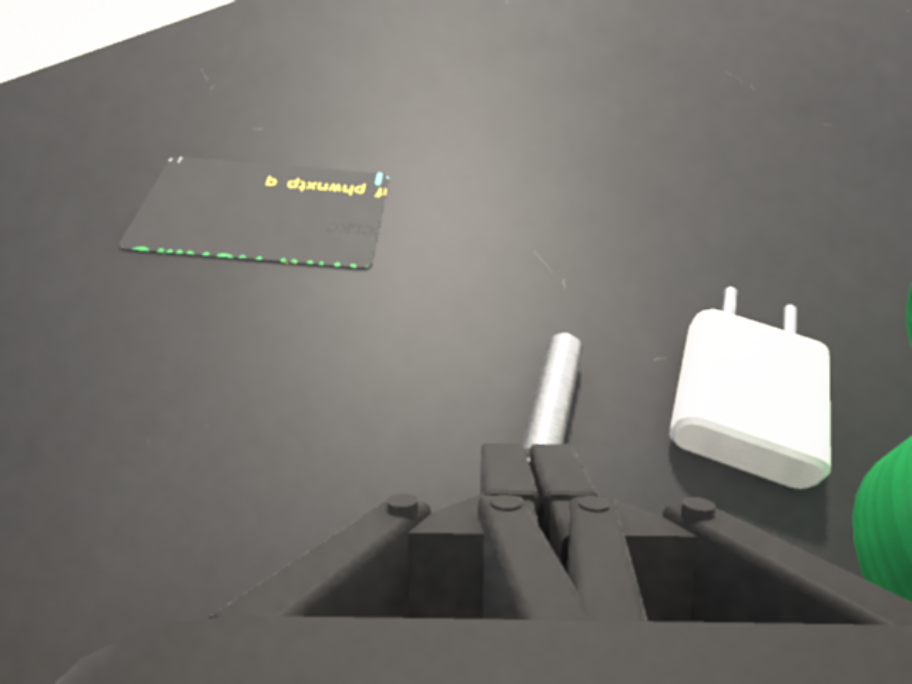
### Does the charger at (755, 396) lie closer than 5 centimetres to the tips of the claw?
no

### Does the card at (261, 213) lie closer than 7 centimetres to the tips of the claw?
no

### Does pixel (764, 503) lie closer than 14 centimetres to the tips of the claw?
yes

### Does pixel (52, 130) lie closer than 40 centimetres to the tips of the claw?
yes

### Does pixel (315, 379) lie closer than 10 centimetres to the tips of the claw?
yes

